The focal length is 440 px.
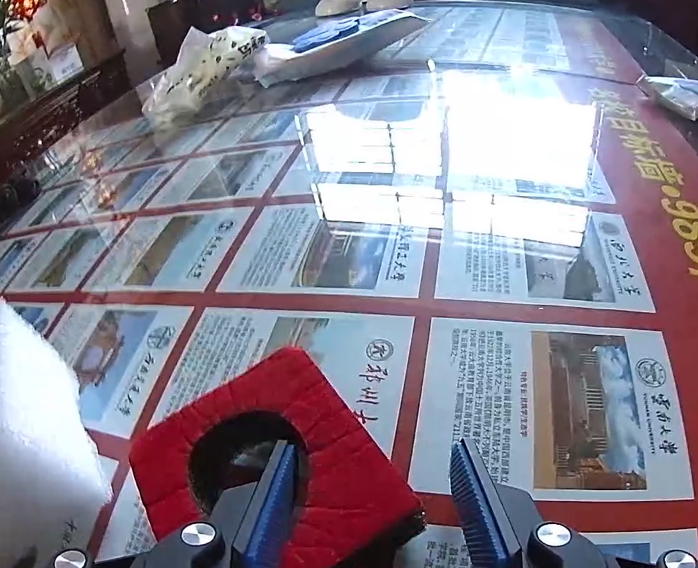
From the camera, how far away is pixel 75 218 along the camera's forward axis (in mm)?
326

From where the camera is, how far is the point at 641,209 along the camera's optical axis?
208mm

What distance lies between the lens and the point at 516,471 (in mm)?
122

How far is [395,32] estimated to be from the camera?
0.464 metres

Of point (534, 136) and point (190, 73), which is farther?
point (190, 73)

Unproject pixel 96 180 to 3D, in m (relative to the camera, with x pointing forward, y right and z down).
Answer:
(0.378, -0.248, -0.109)

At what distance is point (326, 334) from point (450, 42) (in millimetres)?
511

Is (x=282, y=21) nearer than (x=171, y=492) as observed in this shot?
No

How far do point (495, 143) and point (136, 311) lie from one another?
0.246m

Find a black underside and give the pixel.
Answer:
(271,434)

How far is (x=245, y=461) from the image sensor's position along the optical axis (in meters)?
0.136

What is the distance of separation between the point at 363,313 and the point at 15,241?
1.196 feet

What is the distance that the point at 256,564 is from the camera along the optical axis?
6.9 cm

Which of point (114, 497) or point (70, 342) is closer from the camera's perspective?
point (114, 497)

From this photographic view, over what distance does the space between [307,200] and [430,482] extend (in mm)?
181

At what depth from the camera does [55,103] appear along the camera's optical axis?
1.389m

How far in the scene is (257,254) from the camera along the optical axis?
228 millimetres

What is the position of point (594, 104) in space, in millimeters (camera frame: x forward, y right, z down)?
(324, 211, -166)
